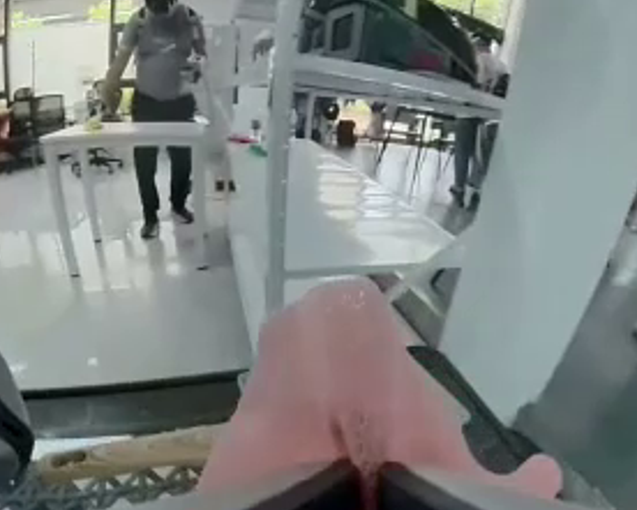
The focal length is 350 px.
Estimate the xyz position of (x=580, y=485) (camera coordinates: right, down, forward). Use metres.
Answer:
(0.627, 0.561, 0.590)

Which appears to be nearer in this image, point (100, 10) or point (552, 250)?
point (552, 250)

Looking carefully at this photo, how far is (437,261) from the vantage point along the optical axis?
836mm

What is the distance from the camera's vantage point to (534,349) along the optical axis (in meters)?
0.703

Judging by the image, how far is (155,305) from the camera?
1687 millimetres

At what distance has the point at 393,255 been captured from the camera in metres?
0.867

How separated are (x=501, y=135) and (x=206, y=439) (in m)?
0.717

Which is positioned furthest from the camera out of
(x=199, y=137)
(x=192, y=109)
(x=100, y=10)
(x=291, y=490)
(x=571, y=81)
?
(x=100, y=10)

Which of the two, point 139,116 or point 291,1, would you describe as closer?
point 291,1

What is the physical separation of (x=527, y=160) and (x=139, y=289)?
1.865 metres

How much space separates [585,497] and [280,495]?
948 millimetres

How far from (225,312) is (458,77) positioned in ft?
4.601

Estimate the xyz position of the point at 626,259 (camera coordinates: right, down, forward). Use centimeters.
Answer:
(239.1, -1.8, 209.8)

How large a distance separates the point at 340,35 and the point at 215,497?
91.1cm

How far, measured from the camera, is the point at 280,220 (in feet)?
2.141

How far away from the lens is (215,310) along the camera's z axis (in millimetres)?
1691

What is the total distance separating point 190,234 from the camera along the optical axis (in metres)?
2.417

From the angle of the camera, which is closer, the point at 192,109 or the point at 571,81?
the point at 571,81

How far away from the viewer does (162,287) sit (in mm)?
1836

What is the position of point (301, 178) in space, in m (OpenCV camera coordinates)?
(-0.073, -0.309, 1.418)

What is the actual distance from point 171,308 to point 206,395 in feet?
4.720

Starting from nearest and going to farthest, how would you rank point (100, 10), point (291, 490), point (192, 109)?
point (291, 490) → point (192, 109) → point (100, 10)

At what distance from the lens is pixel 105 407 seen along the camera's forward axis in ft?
1.153
